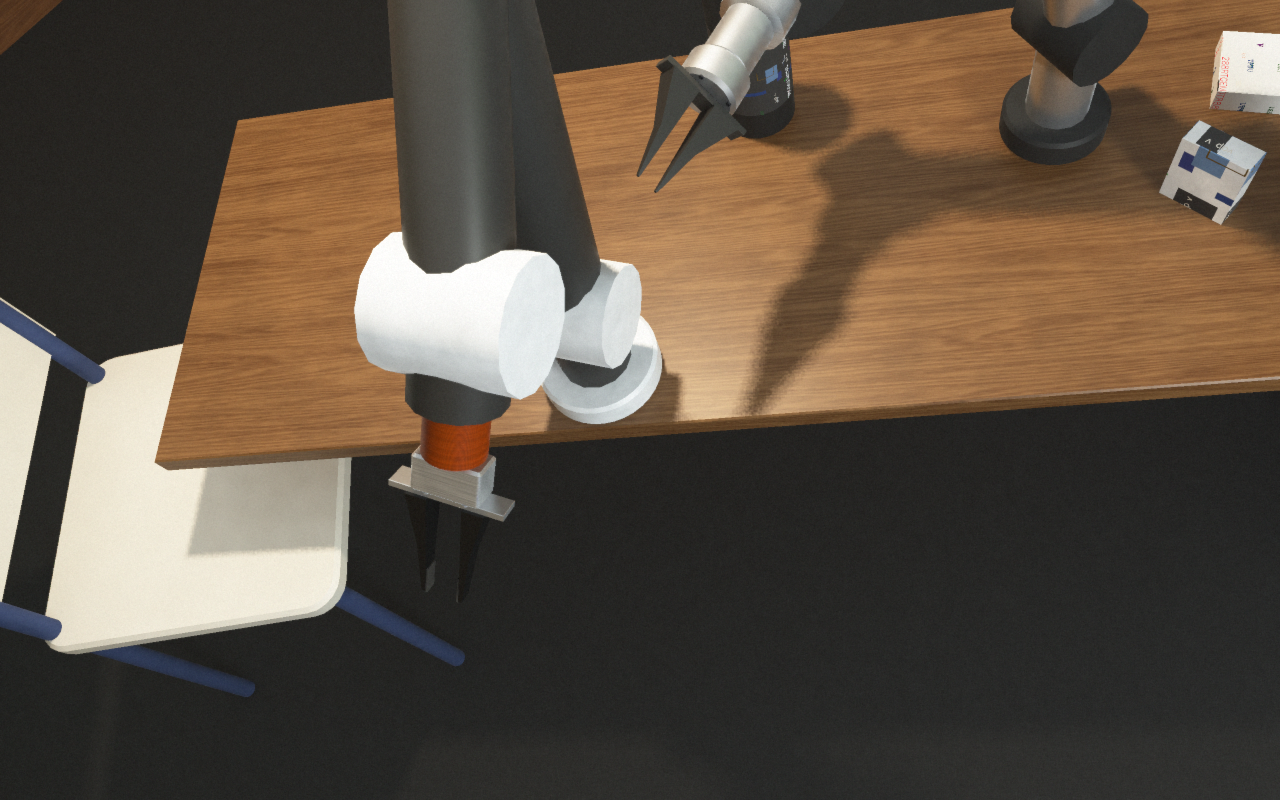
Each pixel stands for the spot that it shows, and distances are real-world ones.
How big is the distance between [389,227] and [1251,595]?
1.324 metres

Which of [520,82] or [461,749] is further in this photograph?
[461,749]

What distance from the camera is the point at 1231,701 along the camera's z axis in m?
1.376

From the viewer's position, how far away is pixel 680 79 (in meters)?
0.843

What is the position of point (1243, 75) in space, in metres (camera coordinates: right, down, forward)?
(0.647, -0.348, 1.049)

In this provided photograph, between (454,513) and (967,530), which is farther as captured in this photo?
(454,513)

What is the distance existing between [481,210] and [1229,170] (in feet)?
2.454

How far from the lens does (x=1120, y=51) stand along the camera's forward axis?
95.8 cm

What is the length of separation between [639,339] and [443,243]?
427 millimetres

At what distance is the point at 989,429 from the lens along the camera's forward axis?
1616 mm

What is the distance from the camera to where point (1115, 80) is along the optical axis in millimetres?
1113

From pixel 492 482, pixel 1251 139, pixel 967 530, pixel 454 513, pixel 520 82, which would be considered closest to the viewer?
pixel 520 82

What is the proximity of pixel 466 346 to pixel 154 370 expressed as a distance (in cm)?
99.0

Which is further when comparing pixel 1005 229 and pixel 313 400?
pixel 313 400

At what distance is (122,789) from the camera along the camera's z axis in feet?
5.425

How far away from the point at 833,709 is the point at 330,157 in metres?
1.075

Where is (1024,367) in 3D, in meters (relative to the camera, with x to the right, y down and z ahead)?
(0.388, -0.033, 0.988)

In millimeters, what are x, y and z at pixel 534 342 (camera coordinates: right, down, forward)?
(-74, -40, 686)

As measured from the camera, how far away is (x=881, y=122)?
3.786 feet

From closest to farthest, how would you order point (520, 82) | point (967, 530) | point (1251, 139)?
1. point (520, 82)
2. point (1251, 139)
3. point (967, 530)

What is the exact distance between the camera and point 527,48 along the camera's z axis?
0.704 meters

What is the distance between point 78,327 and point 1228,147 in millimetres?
2147

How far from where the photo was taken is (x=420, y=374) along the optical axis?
2.253 ft
